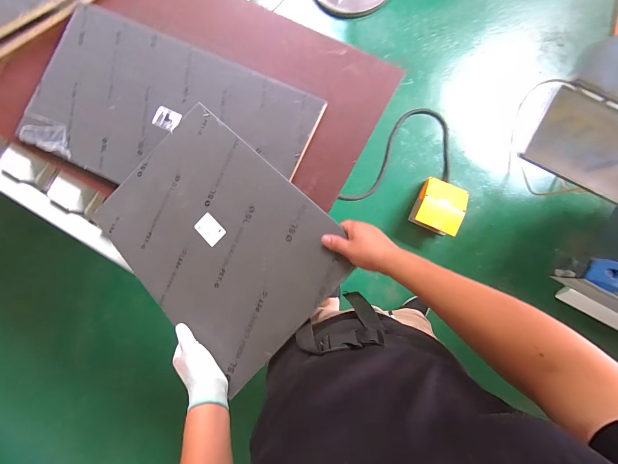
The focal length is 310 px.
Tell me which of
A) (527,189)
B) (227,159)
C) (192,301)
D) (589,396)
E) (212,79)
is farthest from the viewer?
(527,189)

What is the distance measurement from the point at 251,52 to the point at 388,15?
108.8cm

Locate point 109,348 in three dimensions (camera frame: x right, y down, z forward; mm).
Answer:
(-1064, 617, 1573)

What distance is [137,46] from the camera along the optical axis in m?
0.732

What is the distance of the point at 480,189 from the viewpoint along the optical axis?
1.472 m

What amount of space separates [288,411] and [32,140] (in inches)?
34.17

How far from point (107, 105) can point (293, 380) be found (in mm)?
756

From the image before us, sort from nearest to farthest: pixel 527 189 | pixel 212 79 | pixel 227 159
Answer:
pixel 227 159, pixel 212 79, pixel 527 189

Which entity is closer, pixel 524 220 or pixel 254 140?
pixel 254 140

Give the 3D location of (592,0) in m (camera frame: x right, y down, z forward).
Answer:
(1.256, -1.035, 1.459)

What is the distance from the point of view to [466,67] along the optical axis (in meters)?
1.546

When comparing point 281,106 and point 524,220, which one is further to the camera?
point 524,220

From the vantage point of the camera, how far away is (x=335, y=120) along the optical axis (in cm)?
72.5

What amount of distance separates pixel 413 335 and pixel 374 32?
1.559m

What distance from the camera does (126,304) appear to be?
1.596 m

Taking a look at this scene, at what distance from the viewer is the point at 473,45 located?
4.984ft

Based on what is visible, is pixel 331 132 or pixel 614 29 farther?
pixel 614 29

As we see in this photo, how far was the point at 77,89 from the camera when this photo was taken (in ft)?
2.356

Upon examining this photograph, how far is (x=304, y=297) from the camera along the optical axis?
21.61 inches

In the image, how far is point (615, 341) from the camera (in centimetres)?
136.1

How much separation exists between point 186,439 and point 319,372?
0.234 m

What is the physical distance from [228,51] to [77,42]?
38.4 cm

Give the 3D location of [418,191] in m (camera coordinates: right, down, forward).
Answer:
(0.492, -0.186, 1.436)
